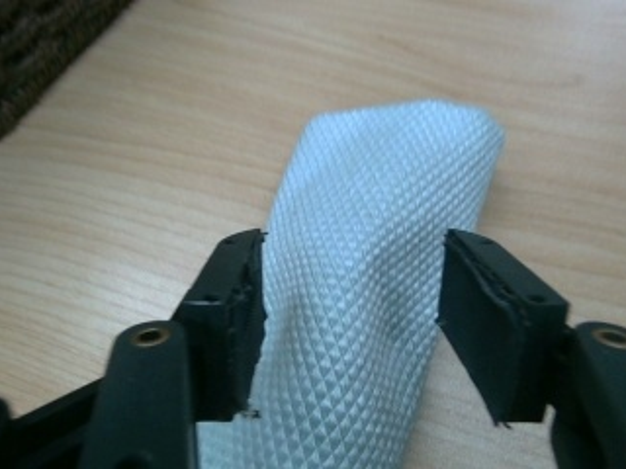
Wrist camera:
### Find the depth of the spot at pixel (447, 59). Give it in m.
0.206 m

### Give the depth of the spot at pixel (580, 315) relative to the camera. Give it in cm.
14.0 cm

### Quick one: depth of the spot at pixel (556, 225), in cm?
15.8 cm

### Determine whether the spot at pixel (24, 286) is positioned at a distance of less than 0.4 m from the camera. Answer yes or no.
yes

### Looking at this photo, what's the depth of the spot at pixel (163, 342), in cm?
6.3 cm

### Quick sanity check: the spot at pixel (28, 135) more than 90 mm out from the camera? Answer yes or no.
yes

